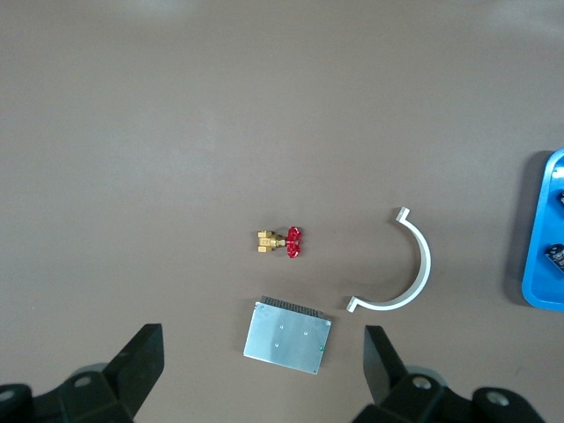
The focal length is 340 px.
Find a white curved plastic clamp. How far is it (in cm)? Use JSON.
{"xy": [418, 285], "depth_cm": 56.6}
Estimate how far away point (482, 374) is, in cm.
59.6
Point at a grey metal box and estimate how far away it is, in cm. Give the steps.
Pixel: (288, 334)
Opposite edges: (251, 325), (326, 344)
Size in pixels = √((326 - 251)² + (344 - 325)²) = 77 px
Real size ≈ 12.9 cm
Distance from the camera = focal length × real size / size in pixels = 340 × 12.9 / 77 = 57.0 cm
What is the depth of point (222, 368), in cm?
61.9
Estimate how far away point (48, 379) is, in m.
0.636
